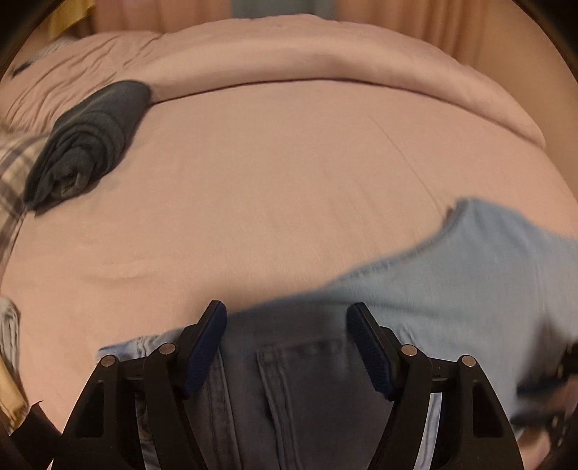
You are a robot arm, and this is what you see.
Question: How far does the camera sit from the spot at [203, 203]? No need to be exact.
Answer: 17 cm.

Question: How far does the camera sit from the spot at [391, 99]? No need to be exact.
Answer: 28 cm.

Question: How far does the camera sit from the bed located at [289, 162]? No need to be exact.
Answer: 19 cm.

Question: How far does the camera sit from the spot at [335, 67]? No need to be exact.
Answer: 28 cm.

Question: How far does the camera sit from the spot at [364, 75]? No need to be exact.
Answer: 29 cm.

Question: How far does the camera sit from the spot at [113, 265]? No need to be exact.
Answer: 14 cm.

